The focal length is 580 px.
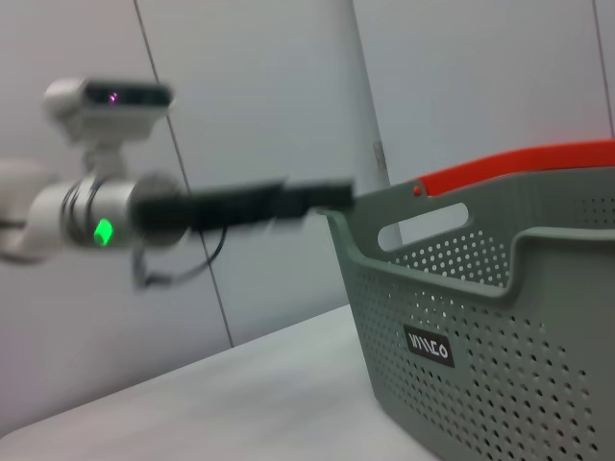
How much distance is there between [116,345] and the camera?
82.1 cm

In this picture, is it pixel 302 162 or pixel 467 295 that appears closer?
pixel 467 295

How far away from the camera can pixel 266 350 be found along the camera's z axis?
0.78 m

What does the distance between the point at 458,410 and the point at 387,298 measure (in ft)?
0.31

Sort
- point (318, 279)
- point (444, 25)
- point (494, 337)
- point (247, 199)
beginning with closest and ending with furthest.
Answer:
point (494, 337)
point (247, 199)
point (444, 25)
point (318, 279)

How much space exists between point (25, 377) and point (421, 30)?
68.9 cm

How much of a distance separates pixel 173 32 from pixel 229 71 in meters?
0.09

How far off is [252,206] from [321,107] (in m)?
0.44

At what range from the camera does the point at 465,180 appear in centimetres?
62.1

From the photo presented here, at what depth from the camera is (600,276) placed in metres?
0.26

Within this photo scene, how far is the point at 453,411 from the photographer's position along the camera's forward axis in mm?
406

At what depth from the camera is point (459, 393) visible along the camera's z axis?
1.277 feet

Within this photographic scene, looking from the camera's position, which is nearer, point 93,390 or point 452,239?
point 452,239

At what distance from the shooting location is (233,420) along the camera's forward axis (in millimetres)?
605

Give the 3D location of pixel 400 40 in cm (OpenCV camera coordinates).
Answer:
(11.8, -26.2, 79.9)

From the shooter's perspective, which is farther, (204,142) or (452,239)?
(204,142)

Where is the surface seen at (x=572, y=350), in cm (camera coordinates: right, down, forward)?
(12.6, 5.7, 28.6)

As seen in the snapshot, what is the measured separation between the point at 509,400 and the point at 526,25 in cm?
41.9

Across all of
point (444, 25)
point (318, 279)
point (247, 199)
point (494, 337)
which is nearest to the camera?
point (494, 337)

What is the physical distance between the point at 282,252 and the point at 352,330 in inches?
7.35

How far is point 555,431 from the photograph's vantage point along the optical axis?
31.5cm

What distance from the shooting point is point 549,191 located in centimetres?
59.9

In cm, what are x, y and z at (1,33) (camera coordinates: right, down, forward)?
(-38.3, -24.5, 72.1)
